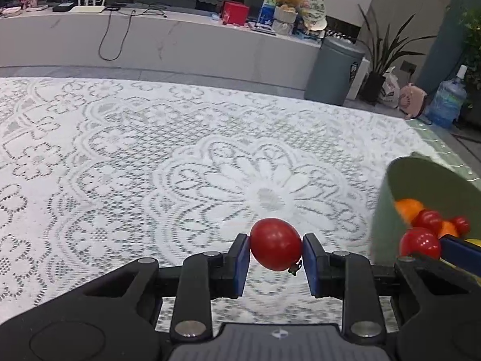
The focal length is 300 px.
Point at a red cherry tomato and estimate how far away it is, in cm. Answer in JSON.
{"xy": [276, 243], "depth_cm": 14.3}
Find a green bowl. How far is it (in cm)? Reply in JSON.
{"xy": [475, 195], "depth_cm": 32.6}
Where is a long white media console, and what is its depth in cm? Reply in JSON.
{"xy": [137, 39], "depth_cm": 136.0}
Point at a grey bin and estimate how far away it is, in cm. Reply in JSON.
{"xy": [336, 71], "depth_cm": 160.1}
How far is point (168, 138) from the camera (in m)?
0.361
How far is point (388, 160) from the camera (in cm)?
48.8
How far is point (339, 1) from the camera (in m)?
1.795
